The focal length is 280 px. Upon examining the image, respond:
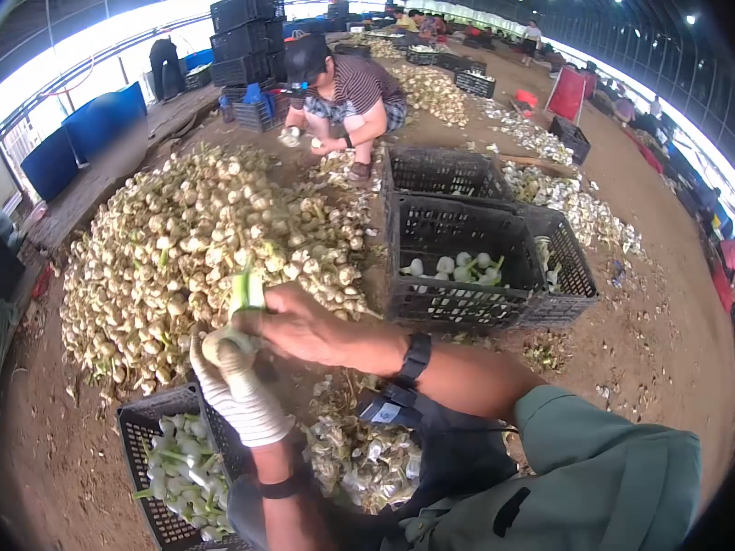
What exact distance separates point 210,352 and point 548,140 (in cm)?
257.8

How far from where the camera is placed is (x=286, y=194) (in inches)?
49.93

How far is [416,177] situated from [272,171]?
2.620 feet

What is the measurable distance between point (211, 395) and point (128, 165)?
2.163 m

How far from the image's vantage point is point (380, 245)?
110.9 centimetres

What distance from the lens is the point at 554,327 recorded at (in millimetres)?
951

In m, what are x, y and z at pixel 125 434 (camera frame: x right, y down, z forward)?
(-0.611, 0.425, 0.431)

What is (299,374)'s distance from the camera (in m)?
0.820

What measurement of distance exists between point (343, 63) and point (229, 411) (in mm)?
1267

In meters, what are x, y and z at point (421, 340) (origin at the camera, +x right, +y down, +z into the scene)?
(0.056, 0.067, 0.285)

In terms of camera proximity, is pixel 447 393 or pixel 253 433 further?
pixel 447 393

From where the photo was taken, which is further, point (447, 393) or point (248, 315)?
point (447, 393)

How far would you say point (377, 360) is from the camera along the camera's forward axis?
273mm

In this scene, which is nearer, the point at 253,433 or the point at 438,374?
the point at 253,433

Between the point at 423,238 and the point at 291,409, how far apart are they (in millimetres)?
753

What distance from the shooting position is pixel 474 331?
912 millimetres

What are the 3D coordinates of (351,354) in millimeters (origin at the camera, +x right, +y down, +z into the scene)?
(-15, 76, 265)

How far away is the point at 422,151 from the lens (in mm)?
1106

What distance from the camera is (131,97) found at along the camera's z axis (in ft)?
5.919

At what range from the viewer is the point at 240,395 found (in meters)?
0.223

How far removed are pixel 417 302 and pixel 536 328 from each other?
1.707ft
